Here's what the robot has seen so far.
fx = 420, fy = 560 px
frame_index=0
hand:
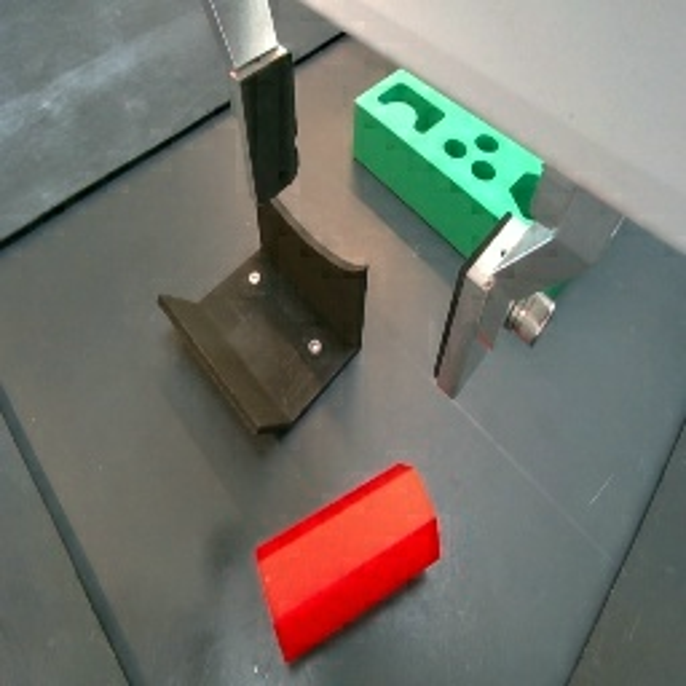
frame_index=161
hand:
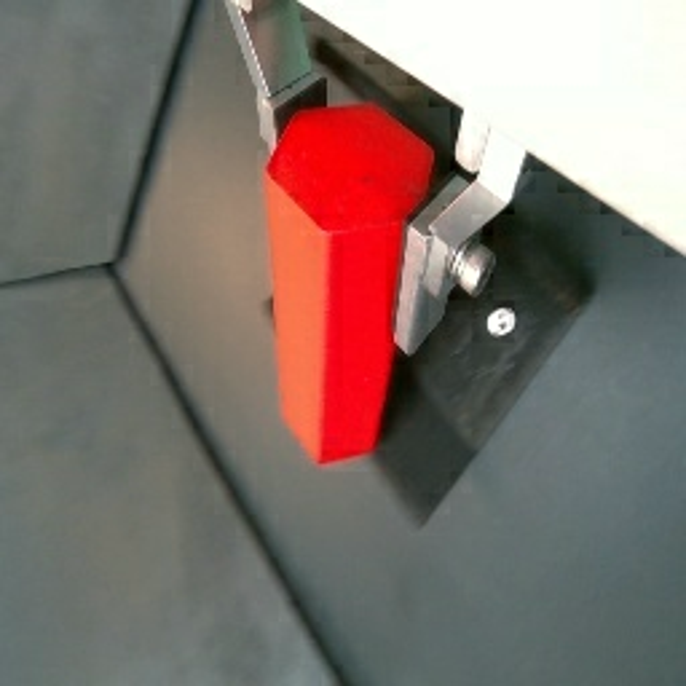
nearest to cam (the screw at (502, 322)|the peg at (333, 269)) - the peg
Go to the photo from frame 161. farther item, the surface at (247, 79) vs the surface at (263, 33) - the surface at (247, 79)
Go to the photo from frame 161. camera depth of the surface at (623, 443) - 17.8 centimetres
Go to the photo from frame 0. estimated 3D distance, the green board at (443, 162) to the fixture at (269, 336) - 19.4 centimetres
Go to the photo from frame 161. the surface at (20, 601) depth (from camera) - 28.1 centimetres
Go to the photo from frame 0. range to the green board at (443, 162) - 37.3 centimetres
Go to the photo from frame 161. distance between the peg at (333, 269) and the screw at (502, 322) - 10.4 centimetres
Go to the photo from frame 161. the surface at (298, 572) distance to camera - 28.5 centimetres
